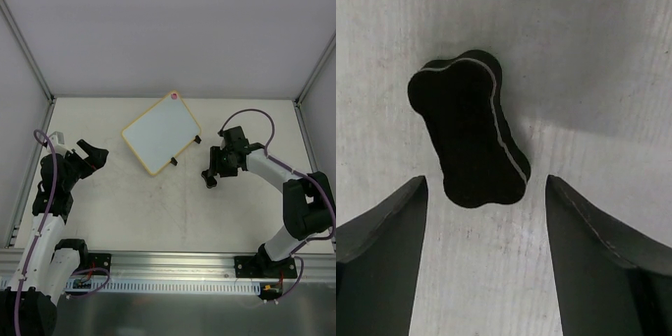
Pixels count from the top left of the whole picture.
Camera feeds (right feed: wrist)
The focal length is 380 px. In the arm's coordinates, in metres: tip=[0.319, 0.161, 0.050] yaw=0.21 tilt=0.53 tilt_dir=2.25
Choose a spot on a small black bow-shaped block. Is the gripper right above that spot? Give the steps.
Small black bow-shaped block: pixel (468, 129)
Spot straight below the gripper: (496, 161)
Gap right in the picture: about -0.012 m
Gap up in the picture: about 0.015 m
Picture right, in the arm's axes = (cos(yaw), sin(yaw)) = (cos(0.21), sin(0.21)) = (0.978, 0.208)
Picture up, in the arm's axes = (-sin(yaw), cos(yaw)) = (-0.208, 0.978)
Move = gap right * picture right + gap up * picture up = -0.012 * (0.978, 0.208) + 0.015 * (-0.208, 0.978) = (-0.015, 0.012) m
New position = tip + move = (0.319, 0.161) + (-0.015, 0.012) = (0.304, 0.173) m
Length of the move = sqrt((-0.015)^2 + 0.012^2) = 0.019 m
Lined up (within 0.02 m)? 0.019 < 0.02, so yes
